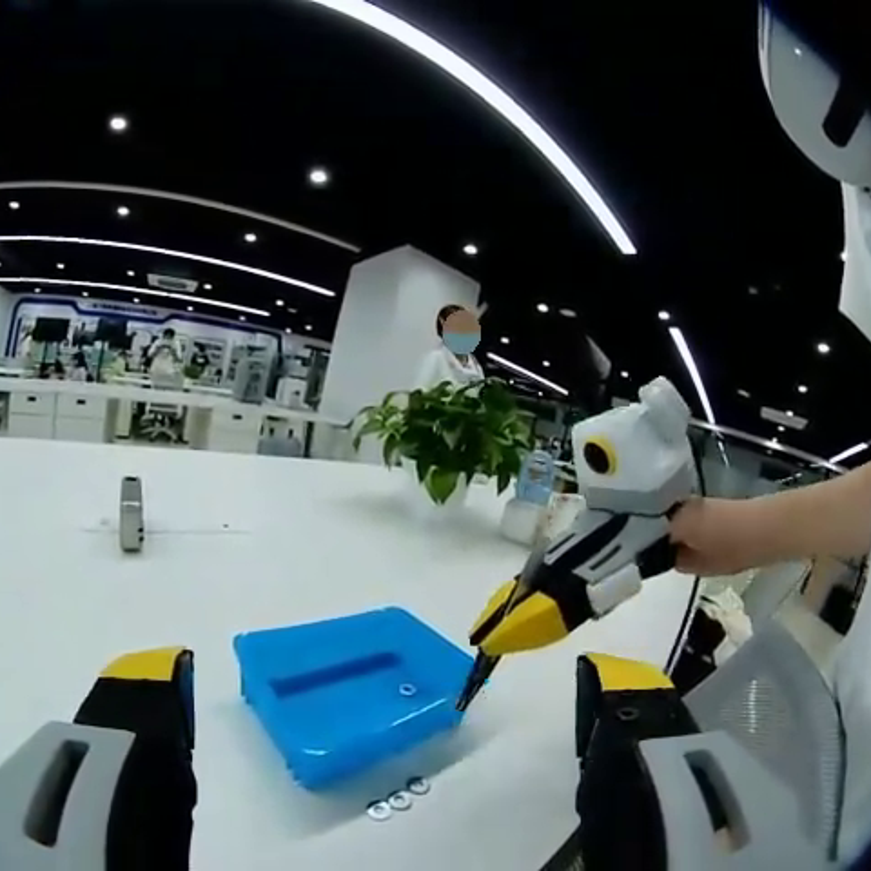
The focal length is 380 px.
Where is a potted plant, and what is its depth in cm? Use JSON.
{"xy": [459, 434], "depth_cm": 70.3}
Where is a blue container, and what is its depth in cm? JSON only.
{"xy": [345, 690], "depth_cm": 27.9}
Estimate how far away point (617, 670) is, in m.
0.083
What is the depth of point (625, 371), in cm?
426.5
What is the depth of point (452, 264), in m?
3.331
